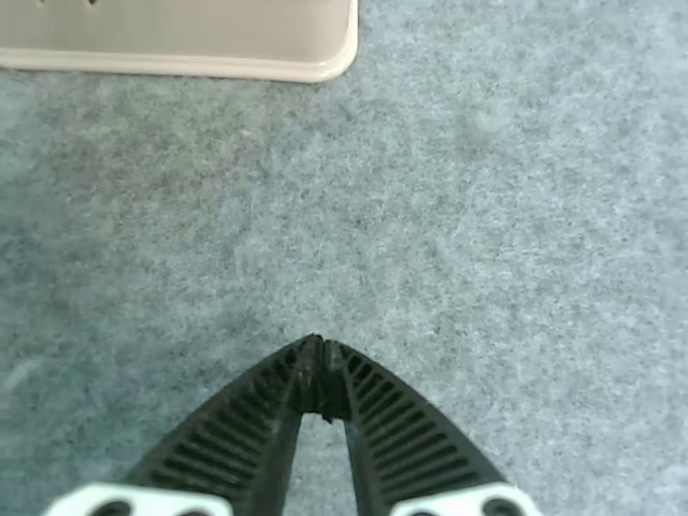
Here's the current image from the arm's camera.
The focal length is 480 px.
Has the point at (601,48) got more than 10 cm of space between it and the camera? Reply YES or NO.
YES
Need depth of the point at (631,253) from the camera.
17.0 cm, roughly.
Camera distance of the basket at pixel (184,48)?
I'd say 17.2 cm.
